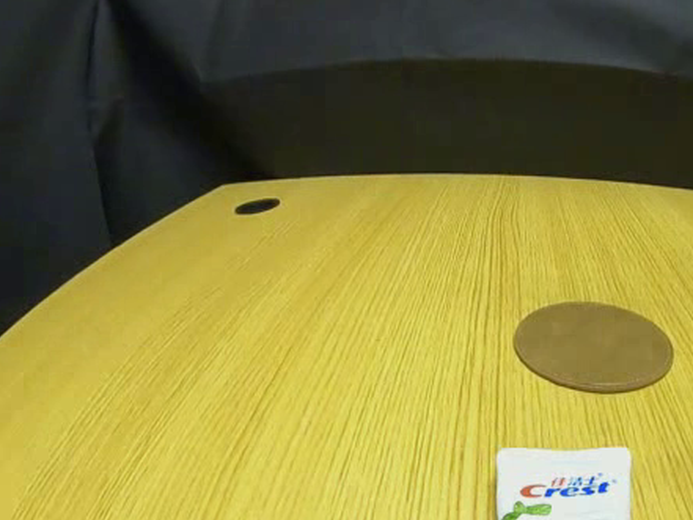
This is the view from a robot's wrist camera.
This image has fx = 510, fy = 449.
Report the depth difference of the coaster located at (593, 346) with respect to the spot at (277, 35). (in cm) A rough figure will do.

-37

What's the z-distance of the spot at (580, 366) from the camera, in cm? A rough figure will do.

22

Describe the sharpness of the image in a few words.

Slightly soft, low resolution

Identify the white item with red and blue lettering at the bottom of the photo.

It is a Crest-branded package, only partly in view.

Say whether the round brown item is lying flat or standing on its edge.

It is lying flat on the table.

